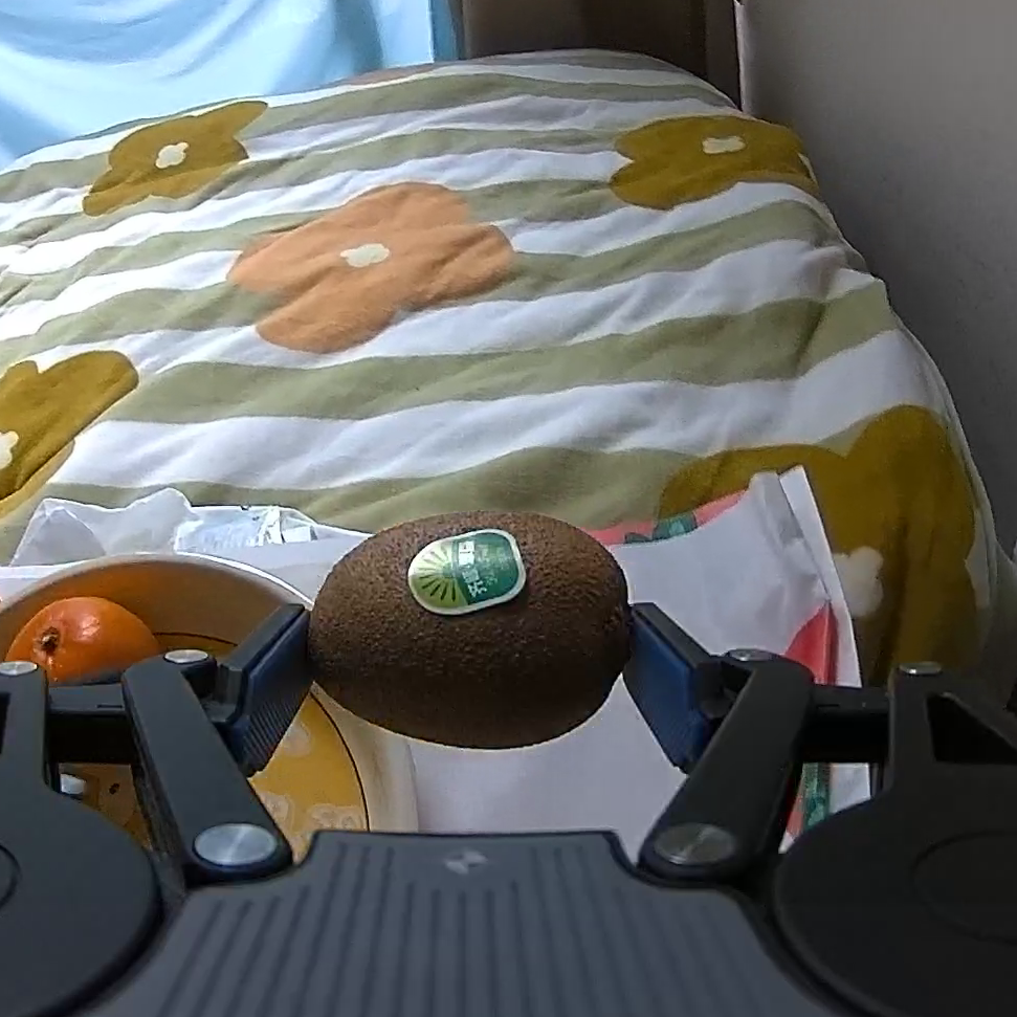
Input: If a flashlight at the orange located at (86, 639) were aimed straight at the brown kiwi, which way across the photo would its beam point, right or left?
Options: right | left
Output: right
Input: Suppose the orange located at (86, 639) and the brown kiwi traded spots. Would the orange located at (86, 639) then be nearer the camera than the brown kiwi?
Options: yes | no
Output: yes
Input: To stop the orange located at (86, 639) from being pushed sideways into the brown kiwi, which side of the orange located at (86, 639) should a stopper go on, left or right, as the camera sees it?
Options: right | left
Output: right
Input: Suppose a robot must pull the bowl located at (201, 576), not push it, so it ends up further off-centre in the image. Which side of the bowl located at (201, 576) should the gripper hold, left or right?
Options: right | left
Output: left
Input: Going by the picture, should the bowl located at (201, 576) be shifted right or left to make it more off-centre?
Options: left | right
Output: left
